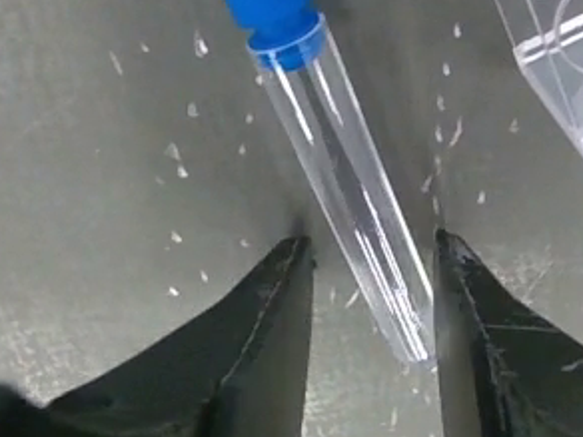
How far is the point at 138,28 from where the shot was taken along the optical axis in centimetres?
12.6

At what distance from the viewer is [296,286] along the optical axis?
12.5 cm

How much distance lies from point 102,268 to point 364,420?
6.9 centimetres

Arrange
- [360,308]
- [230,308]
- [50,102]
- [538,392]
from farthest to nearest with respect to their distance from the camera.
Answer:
[360,308]
[50,102]
[230,308]
[538,392]

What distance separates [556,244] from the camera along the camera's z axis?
154mm

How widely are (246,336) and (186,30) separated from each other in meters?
0.055

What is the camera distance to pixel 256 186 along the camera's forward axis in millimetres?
144

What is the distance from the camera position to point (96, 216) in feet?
0.480

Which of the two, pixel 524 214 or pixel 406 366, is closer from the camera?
pixel 524 214

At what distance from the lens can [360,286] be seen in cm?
15.7

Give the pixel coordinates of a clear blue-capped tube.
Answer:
(324,152)

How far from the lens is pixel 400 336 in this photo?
0.164 metres

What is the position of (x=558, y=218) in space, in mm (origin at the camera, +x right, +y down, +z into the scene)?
(52, 0, 150)

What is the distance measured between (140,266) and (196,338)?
59 mm

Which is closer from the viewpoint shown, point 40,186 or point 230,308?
point 230,308

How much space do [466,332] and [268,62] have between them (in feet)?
0.179

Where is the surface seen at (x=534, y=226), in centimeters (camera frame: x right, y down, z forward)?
(4.8, 0.2, 15.1)

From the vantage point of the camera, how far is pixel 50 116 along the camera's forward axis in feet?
0.442
